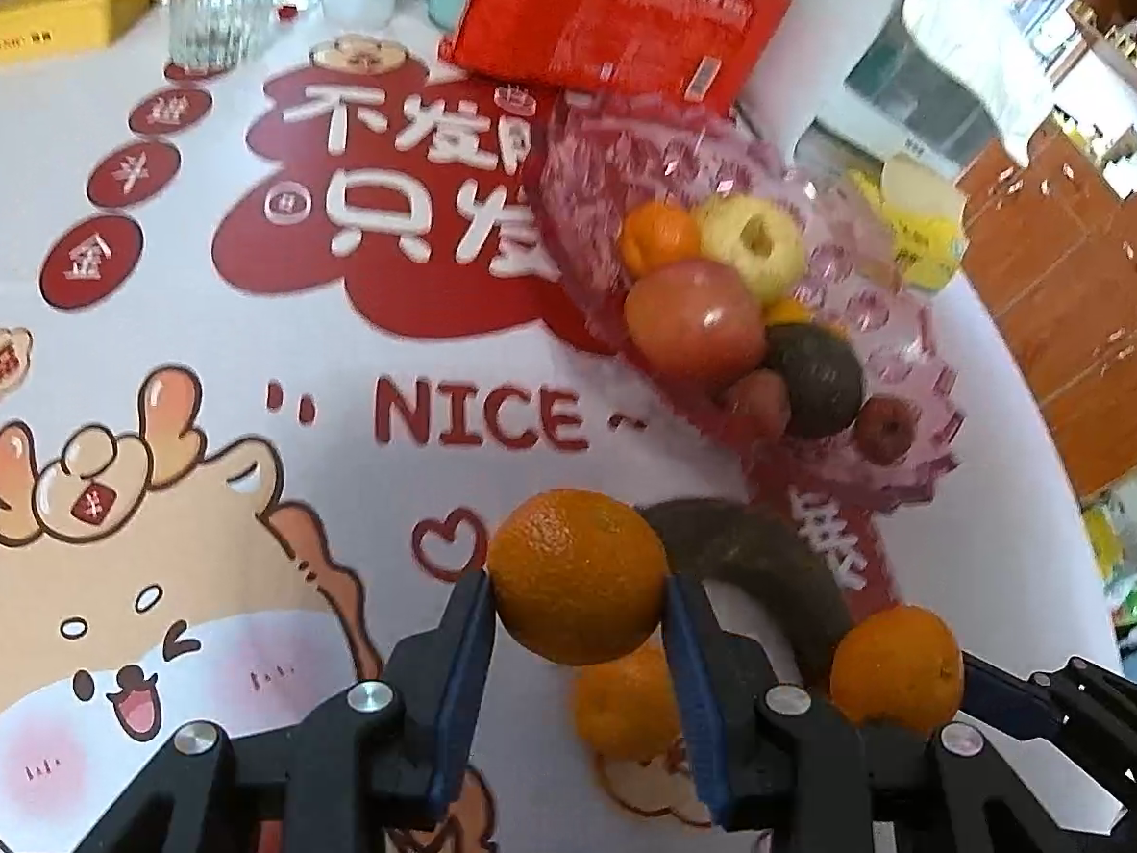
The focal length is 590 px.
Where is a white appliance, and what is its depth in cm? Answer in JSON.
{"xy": [890, 49], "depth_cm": 38.1}
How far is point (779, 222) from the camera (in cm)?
30.7
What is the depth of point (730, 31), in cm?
40.7
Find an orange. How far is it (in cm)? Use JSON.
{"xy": [575, 565], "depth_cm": 11.2}
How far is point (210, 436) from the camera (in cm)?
19.1
